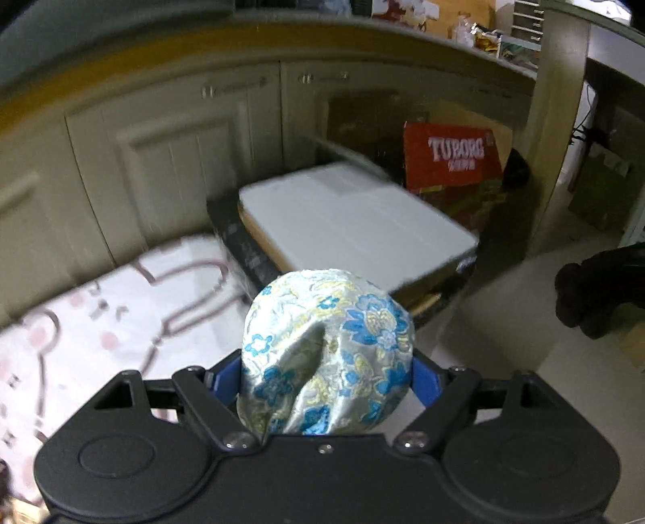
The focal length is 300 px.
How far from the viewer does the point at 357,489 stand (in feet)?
0.140

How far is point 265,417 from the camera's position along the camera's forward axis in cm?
10.4

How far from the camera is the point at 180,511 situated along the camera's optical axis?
0.033 meters

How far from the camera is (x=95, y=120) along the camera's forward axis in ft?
0.795

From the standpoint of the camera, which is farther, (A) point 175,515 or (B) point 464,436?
(B) point 464,436

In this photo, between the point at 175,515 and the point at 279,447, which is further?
the point at 279,447

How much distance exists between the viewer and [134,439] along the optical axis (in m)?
0.047

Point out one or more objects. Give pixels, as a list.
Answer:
- red carton [452,157]
- floral brocade pouch [327,351]

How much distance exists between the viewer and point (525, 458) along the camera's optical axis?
42 millimetres

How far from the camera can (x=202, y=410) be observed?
0.066m

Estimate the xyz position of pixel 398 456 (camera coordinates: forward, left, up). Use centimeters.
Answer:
(5.1, -1.4, -3.5)

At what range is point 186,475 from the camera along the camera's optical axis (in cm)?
4.1

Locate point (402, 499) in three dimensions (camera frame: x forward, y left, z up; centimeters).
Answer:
(3.9, -1.2, -3.7)

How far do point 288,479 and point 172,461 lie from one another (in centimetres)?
2.3

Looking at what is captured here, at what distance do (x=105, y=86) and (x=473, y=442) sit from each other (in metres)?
0.436

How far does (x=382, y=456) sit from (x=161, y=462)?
4.4cm
